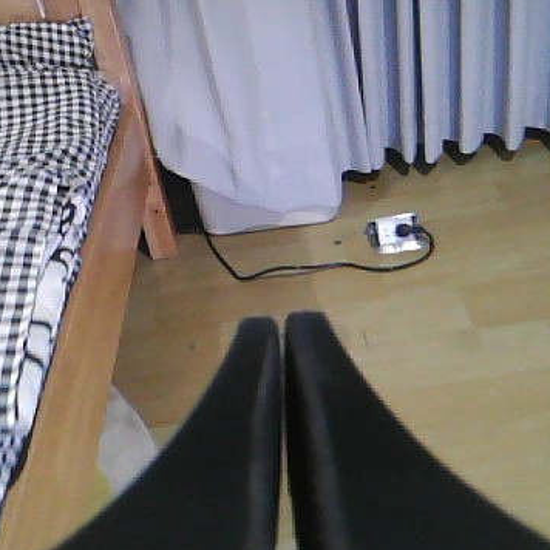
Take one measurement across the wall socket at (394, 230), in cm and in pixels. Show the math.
Actual size: about 9.3 cm
Endpoints: (392, 214), (398, 253)
Apparent size = sqrt((398 - 392)^2 + (253 - 214)^2) = 39 px
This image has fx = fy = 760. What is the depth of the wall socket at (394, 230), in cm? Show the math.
Depth = focal length * actual size / apparent size = 760 * 9.3 / 39 = 181.2 cm
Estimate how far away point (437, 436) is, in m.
1.26
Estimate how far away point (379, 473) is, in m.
0.07
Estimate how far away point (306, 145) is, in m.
1.72
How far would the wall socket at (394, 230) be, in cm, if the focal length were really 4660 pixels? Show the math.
Depth = focal length * actual size / apparent size = 4660 * 9.3 / 39 = 1111.2 cm
